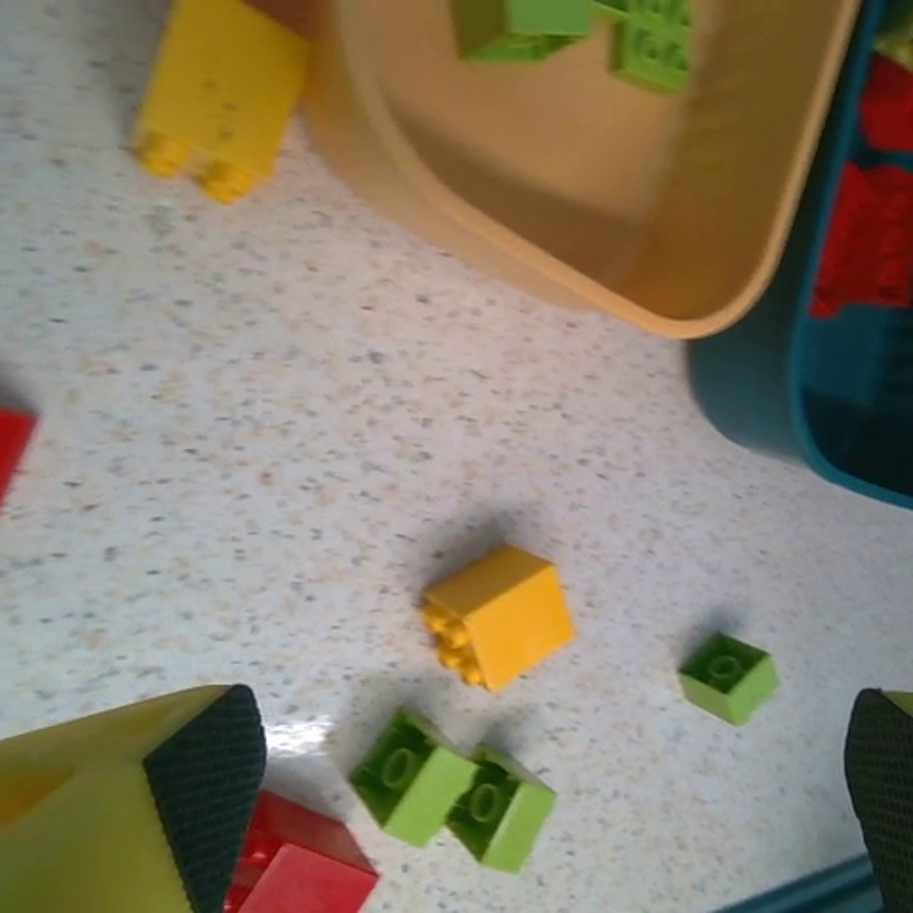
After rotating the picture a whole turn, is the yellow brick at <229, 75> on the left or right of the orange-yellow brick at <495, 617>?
Left
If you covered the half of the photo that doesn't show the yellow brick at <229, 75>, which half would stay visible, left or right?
Left
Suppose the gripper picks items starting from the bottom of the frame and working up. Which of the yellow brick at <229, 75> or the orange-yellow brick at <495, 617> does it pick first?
The orange-yellow brick
